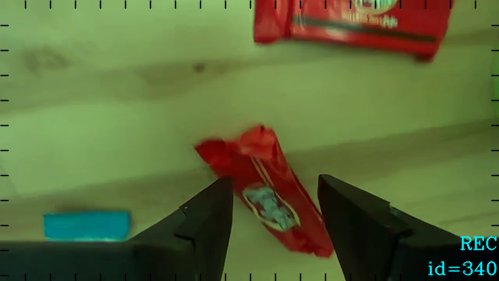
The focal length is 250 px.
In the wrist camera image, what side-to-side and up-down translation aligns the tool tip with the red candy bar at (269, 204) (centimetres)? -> 0.1 cm to the left and 1.6 cm down.
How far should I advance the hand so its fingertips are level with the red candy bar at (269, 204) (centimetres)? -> 1.1 cm.
